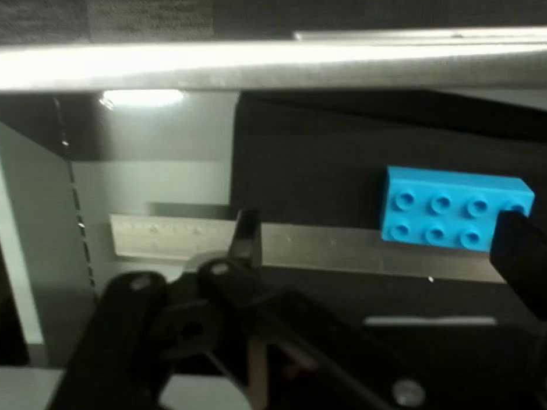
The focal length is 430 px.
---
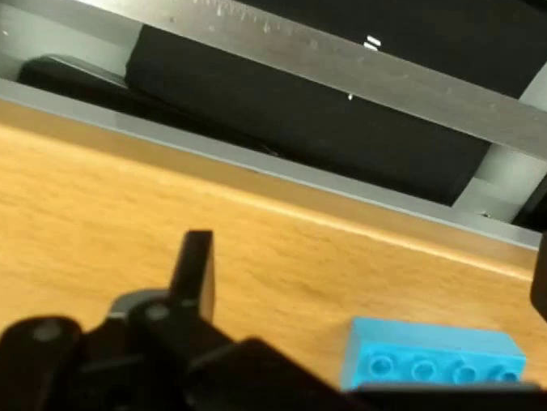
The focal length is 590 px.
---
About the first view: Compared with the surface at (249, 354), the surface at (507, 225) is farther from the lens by 5 centimetres.
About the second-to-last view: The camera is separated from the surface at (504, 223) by 15 centimetres.
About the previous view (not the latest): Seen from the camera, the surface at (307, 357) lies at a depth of 8 centimetres.
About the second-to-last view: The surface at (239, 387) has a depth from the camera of 11 centimetres.
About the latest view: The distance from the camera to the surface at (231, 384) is 9 centimetres.
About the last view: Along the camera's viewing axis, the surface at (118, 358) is 11 centimetres out.
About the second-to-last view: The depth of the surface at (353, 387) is 7 centimetres.
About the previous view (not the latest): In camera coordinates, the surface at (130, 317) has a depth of 9 centimetres.
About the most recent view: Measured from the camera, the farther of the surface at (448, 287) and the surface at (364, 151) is the surface at (364, 151).
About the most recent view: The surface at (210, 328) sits 11 centimetres from the camera.
